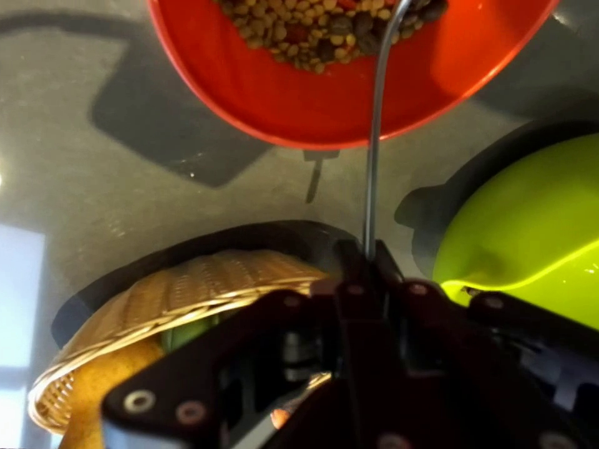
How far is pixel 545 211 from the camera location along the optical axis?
23.4 cm

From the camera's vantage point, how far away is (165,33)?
0.458ft

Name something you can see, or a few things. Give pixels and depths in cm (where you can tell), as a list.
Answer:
- lime-green bowl [555, 218]: 22.8 cm
- fruit basket [206, 280]: 25.2 cm
- orange bowl [255, 105]: 18.0 cm
- spoon [377, 125]

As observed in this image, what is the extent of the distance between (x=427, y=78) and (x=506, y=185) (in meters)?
0.109

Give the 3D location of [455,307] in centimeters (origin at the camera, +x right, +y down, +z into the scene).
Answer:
(4.1, 2.2, 12.4)

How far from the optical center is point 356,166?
0.266 m

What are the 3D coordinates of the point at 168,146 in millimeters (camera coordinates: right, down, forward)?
(-64, -38, 219)

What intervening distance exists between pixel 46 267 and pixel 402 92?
8.56 inches

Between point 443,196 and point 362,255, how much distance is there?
0.177m

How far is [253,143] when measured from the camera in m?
0.232

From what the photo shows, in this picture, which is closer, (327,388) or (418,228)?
(327,388)

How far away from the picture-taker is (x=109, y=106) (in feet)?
0.640

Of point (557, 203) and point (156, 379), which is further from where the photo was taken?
point (557, 203)

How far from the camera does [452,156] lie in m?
0.283

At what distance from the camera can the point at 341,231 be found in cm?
31.0

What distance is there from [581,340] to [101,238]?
231 millimetres

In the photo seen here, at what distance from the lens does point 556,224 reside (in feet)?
0.742
